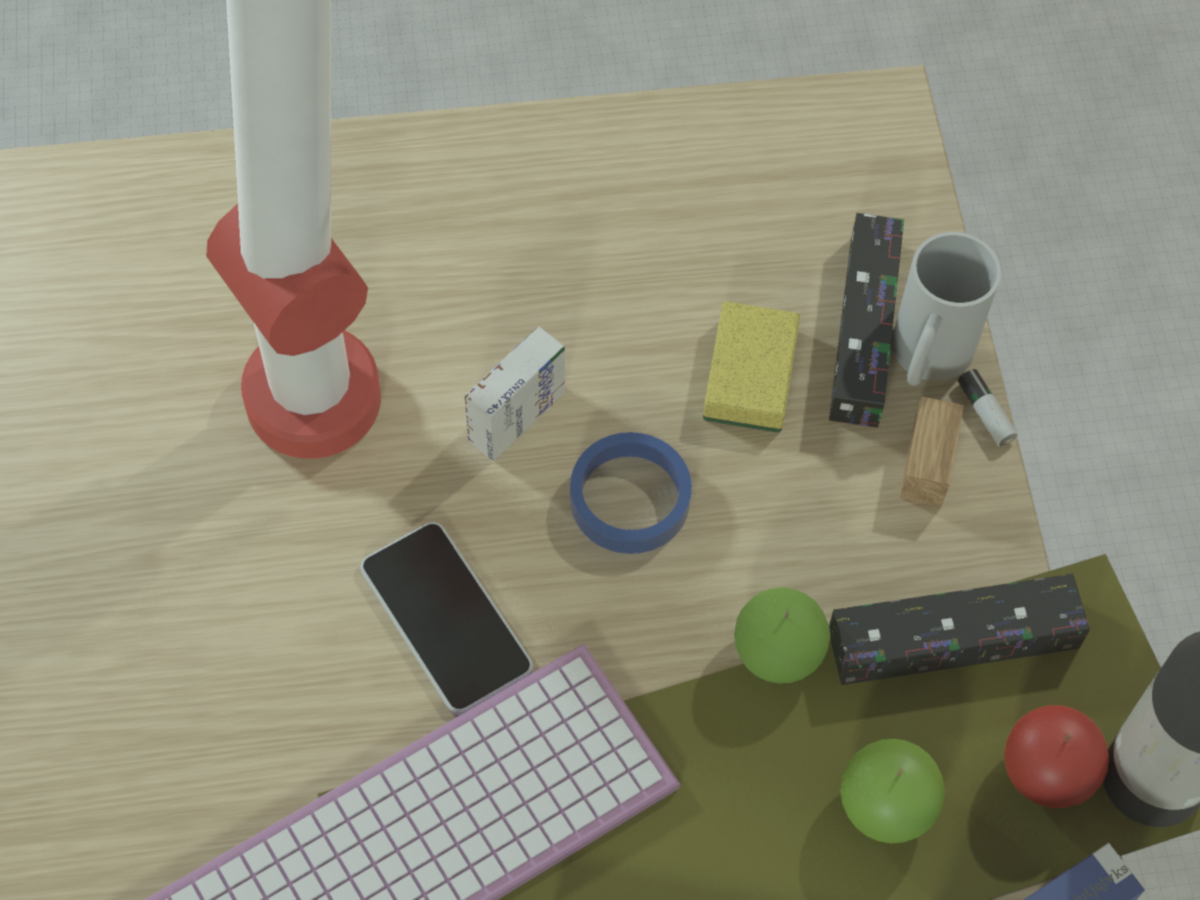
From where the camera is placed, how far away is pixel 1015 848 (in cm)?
152.4

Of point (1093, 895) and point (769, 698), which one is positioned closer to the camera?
point (1093, 895)

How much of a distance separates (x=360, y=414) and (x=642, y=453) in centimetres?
22.3

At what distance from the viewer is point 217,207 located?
1.776 m

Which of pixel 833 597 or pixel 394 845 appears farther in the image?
pixel 833 597

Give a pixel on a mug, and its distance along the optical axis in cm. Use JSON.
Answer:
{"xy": [938, 324], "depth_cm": 161.9}

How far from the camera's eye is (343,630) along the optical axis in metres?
1.596

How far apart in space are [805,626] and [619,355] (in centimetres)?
30.3

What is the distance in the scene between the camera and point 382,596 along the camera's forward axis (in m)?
1.601

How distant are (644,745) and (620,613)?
11.4 cm

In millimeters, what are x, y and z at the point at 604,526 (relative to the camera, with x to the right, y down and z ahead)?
(3, 58, 1614)

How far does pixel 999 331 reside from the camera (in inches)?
102.62

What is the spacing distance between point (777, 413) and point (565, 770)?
1.094 feet

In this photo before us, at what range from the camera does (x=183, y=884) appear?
148.7 cm

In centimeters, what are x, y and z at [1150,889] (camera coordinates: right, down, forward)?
(59.3, 47.4, 227.7)

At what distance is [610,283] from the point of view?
1.747 meters

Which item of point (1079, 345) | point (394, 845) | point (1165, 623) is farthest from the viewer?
point (1079, 345)

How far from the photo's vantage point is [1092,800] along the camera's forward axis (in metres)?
1.542
